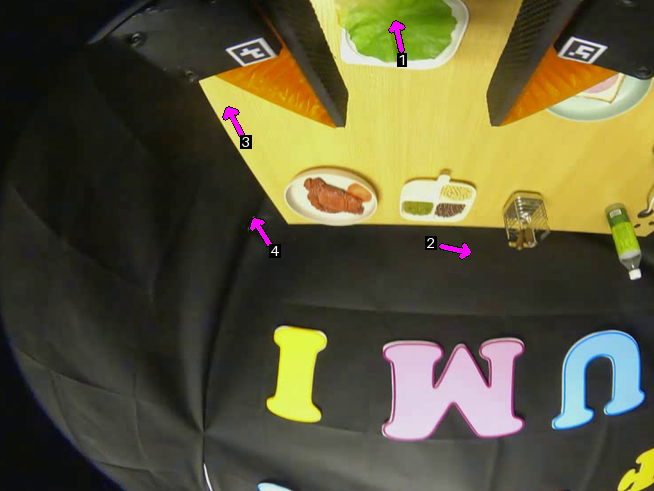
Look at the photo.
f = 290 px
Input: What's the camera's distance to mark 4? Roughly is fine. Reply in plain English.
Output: Close to 996 mm.
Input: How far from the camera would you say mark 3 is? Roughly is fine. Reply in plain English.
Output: The camera is 427 mm from mark 3.
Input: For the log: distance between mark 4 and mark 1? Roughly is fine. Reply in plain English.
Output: approx 846 mm
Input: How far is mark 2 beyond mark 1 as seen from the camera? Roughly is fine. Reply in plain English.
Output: That's about 489 mm.
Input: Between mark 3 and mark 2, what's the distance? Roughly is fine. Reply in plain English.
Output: About 691 mm apart.
